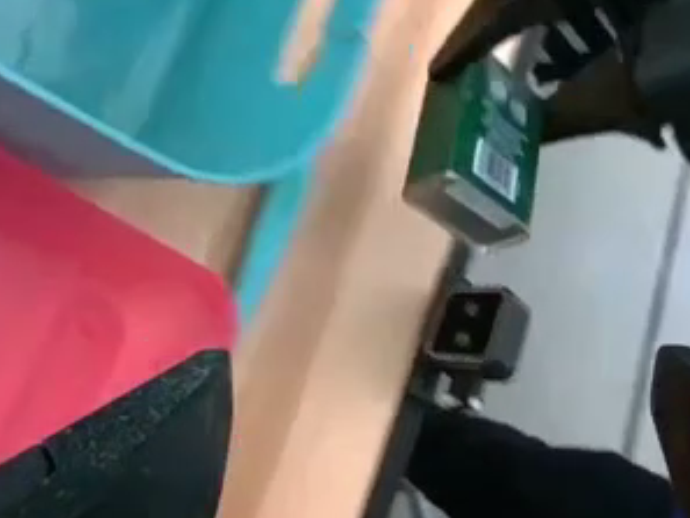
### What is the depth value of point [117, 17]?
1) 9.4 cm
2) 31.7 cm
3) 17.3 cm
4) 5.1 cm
2

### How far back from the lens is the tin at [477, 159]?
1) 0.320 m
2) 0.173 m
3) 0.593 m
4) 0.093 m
1

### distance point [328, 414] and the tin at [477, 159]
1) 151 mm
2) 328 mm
1

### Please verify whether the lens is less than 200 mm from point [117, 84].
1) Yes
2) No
2

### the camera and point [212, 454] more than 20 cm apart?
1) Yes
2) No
2

